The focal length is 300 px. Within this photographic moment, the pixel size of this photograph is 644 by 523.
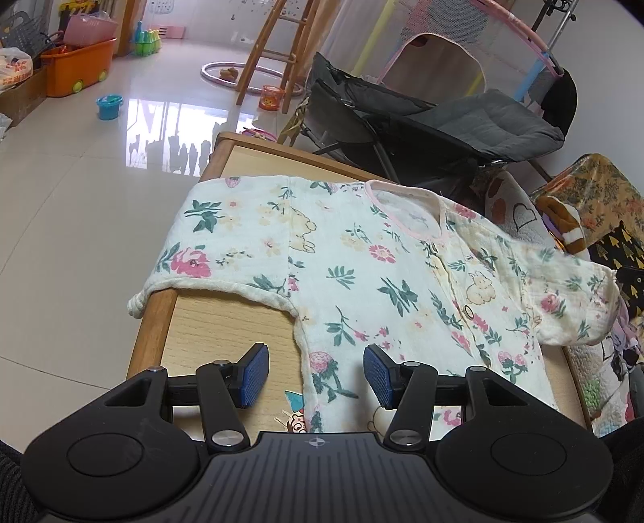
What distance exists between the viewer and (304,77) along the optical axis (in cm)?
154.3

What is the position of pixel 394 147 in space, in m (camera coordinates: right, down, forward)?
(0.189, -0.330, 0.683)

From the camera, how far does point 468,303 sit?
26.5 cm

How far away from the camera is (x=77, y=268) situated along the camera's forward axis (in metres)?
0.60

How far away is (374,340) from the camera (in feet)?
0.63

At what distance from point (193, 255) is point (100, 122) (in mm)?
1434

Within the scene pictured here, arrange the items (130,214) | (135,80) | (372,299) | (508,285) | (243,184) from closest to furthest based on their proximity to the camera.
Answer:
1. (372,299)
2. (243,184)
3. (508,285)
4. (130,214)
5. (135,80)

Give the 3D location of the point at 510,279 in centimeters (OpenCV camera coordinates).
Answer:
(23.1, 0.0, 31.1)

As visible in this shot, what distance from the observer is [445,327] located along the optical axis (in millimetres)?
226

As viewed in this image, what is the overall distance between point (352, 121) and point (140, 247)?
2.072 feet

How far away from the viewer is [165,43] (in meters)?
2.20

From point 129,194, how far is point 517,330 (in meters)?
1.04

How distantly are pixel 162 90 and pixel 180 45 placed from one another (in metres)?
1.67

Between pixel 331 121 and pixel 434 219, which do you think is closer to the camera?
pixel 434 219

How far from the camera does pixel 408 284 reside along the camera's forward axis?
24.1 centimetres

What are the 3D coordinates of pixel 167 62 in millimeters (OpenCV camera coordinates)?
(-1231, -1780, 1764)

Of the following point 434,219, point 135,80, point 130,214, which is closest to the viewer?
point 434,219

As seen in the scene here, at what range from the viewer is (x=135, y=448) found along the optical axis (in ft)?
0.16

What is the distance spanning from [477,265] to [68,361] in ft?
2.50

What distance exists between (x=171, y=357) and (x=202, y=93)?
6.222 ft

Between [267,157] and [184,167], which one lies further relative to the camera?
[184,167]

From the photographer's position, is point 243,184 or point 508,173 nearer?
point 243,184

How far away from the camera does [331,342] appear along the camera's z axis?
0.580 ft
